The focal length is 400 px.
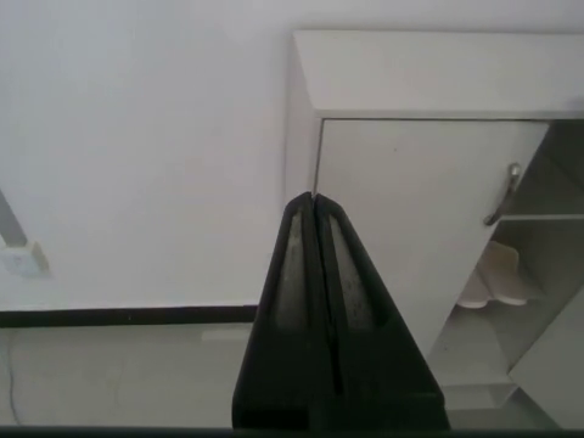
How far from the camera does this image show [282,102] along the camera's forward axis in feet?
2.368

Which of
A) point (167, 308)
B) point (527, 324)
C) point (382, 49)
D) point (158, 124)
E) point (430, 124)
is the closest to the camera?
point (430, 124)

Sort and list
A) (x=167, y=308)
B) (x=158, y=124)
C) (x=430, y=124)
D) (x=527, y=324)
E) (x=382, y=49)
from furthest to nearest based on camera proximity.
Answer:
(x=167, y=308)
(x=527, y=324)
(x=158, y=124)
(x=382, y=49)
(x=430, y=124)

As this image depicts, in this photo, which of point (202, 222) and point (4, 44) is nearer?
point (4, 44)

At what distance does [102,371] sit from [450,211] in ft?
3.170

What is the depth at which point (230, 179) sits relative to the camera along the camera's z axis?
32.48 inches

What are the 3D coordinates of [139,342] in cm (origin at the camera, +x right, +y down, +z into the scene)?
(-42.7, 34.5, 108.9)

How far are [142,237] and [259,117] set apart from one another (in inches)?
16.08

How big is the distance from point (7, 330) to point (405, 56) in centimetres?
122.5

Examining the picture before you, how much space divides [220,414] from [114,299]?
410 mm

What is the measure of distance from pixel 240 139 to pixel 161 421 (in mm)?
673

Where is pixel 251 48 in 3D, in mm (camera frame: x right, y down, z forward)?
(-68, -283, 656)

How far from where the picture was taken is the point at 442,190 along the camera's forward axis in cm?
49.0

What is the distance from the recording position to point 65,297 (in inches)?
40.62

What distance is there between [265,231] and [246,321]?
1.082 feet

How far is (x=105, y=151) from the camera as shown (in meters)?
0.755

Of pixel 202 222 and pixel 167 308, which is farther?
pixel 167 308

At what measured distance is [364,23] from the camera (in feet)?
2.116

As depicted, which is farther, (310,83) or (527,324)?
(527,324)

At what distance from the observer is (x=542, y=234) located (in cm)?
85.0

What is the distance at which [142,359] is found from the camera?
3.472 feet

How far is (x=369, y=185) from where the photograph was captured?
47.0 cm

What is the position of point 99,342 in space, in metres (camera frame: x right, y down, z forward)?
(-0.538, 0.344, 1.081)
